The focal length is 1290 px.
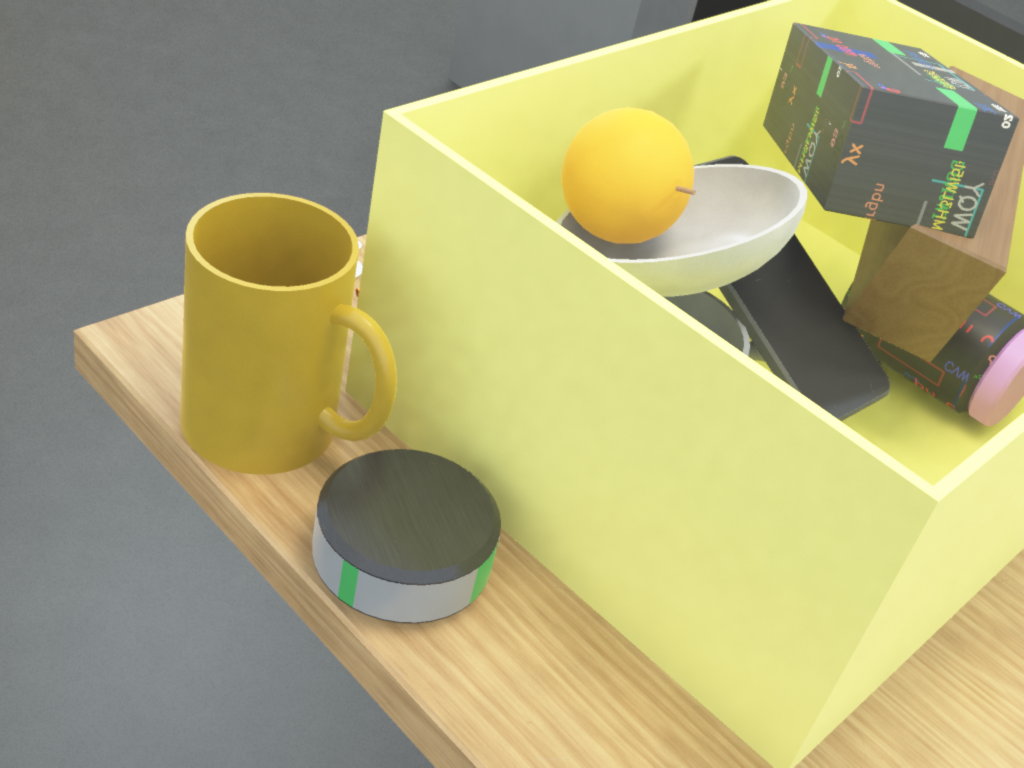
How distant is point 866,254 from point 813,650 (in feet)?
0.900

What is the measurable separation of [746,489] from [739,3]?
2202 mm

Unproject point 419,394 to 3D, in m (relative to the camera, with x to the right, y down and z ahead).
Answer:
(-0.047, 0.005, 0.649)

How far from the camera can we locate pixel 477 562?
0.576m

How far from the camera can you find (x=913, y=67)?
683 millimetres

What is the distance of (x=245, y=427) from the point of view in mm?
617

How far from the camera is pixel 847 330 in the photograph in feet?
2.272

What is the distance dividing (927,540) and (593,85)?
1.058 feet

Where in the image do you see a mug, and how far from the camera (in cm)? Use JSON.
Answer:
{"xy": [273, 335], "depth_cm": 58.2}

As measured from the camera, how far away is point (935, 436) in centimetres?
75.9

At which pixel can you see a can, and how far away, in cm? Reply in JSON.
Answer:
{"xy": [405, 535], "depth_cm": 57.6}

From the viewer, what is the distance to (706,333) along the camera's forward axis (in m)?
0.503

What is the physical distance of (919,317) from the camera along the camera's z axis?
0.673m

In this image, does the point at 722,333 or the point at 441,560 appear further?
the point at 722,333

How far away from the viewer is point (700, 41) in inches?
29.21

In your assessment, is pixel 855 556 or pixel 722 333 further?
pixel 722 333

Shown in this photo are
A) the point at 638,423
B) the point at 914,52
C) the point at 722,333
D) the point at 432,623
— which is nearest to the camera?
the point at 638,423

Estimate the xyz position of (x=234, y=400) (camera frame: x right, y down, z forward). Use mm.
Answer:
(-131, 8, 607)

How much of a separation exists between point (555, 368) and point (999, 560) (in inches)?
10.45
